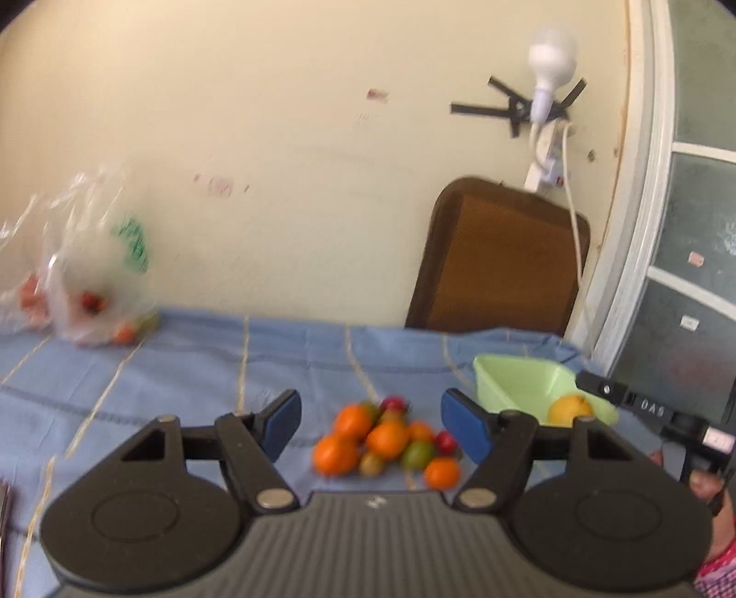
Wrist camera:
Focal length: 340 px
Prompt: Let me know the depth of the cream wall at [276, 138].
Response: 42.0 centimetres

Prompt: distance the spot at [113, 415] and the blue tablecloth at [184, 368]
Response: 12.0 centimetres

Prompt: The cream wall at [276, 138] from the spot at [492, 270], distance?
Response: 40.7 centimetres

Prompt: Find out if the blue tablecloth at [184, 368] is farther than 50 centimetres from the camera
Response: no

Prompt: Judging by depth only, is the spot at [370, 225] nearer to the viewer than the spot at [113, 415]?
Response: no

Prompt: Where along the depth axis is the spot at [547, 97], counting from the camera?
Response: 38.3 centimetres

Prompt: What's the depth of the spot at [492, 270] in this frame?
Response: 56.3 centimetres

